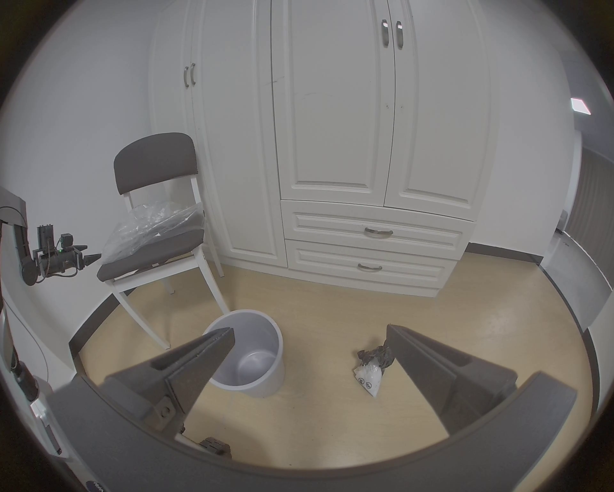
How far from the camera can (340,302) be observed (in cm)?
76.2

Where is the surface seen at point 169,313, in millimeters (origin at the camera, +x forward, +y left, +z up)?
(674, 719, -347)

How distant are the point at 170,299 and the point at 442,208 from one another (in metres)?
1.367

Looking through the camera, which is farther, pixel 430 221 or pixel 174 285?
pixel 174 285

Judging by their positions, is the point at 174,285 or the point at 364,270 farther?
the point at 174,285

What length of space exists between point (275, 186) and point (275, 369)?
1.979ft

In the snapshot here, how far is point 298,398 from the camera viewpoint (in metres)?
0.421

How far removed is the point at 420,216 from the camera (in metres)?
0.534

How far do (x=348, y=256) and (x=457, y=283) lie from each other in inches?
30.06

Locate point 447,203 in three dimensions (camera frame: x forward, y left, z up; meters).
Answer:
(0.483, -0.510, 0.158)

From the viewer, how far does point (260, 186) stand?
2.128 feet

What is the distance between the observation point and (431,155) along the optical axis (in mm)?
421

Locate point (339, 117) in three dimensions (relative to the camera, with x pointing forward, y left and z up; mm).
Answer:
(443, -102, 412)

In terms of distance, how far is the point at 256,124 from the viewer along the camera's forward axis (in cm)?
51.0

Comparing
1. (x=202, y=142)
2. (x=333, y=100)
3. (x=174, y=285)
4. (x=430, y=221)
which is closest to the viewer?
(x=333, y=100)

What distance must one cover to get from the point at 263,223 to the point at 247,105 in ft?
1.620

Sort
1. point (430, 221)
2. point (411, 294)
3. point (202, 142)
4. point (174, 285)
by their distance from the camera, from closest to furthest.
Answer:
point (430, 221), point (202, 142), point (411, 294), point (174, 285)

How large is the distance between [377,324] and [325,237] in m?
0.438

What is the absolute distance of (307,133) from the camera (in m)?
0.496

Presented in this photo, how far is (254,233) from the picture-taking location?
0.797 meters

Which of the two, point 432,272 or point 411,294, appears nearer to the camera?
point 432,272

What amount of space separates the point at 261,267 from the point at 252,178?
1.609 ft

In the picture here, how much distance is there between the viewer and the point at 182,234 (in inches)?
17.90
